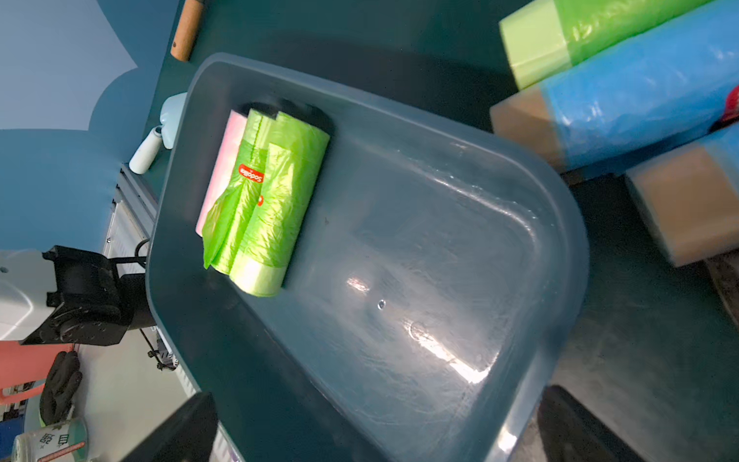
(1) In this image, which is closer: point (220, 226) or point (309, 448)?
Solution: point (309, 448)
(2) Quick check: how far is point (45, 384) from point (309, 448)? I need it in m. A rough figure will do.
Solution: around 0.77 m
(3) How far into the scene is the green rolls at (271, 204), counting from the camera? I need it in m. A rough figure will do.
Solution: around 0.28 m
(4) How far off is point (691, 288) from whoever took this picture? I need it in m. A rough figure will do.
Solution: around 0.16 m
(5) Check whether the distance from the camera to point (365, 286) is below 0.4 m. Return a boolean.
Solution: true
